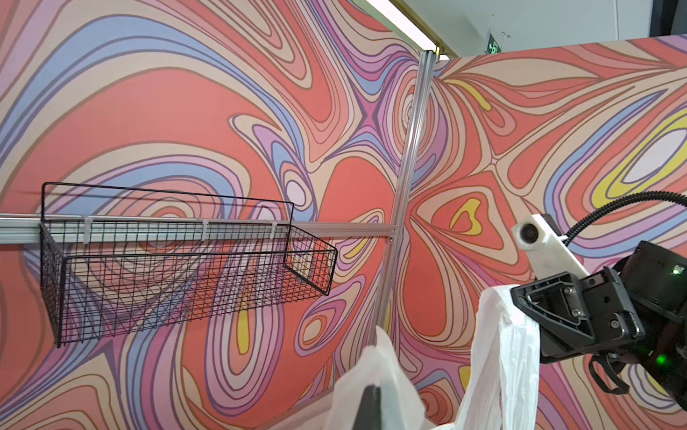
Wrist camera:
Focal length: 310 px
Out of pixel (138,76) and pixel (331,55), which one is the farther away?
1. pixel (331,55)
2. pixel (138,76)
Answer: 1. pixel (331,55)
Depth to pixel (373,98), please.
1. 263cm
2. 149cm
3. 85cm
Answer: 3. 85cm
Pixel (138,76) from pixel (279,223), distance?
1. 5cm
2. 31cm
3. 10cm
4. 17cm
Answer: 2. 31cm
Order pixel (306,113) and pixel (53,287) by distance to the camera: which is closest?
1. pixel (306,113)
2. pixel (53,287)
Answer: 2. pixel (53,287)
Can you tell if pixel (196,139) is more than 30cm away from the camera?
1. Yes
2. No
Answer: 1. Yes
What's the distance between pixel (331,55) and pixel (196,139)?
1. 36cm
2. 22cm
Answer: 1. 36cm
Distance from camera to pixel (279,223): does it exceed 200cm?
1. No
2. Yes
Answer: 1. No
